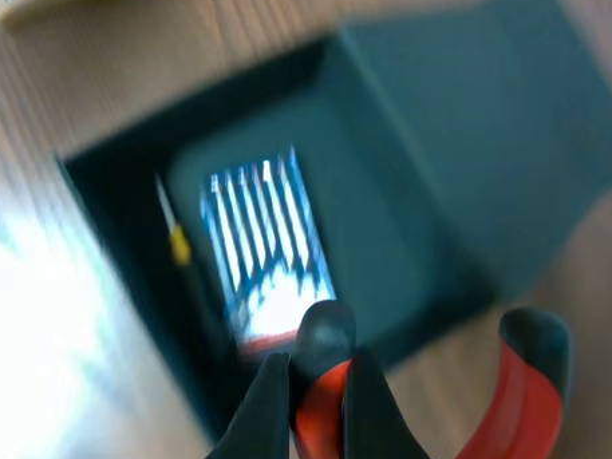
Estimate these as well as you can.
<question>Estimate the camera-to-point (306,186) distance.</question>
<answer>roughly 0.327 m</answer>
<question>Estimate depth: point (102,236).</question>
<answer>roughly 0.245 m</answer>
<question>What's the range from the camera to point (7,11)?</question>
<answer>roughly 0.290 m</answer>
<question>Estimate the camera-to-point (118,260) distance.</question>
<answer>roughly 0.254 m</answer>
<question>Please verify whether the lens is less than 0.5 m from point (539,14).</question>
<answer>yes</answer>
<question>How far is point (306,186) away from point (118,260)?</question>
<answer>roughly 0.142 m</answer>
